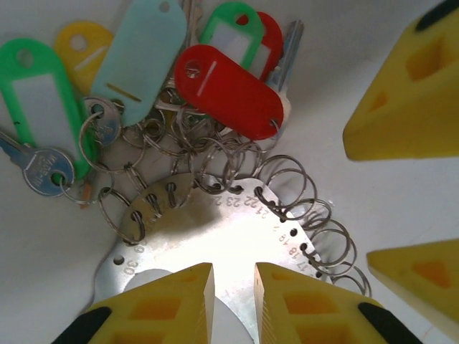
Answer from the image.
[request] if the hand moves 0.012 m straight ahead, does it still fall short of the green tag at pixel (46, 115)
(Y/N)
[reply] Y
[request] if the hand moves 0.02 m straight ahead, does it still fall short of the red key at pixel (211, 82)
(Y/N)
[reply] Y
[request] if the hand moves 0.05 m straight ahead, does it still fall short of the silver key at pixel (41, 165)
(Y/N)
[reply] N
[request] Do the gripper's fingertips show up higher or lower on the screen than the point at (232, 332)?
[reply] Higher
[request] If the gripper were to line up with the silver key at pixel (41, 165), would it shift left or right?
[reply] Left
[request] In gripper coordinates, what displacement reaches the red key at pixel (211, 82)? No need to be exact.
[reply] 1 cm to the left, 6 cm up and 4 cm forward
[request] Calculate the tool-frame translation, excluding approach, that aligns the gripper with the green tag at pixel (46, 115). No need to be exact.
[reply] 6 cm to the left and 5 cm up
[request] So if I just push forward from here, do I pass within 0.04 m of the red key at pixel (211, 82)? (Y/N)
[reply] N
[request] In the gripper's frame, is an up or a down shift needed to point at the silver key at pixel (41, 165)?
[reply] Up
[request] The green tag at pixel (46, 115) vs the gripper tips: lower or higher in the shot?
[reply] Higher
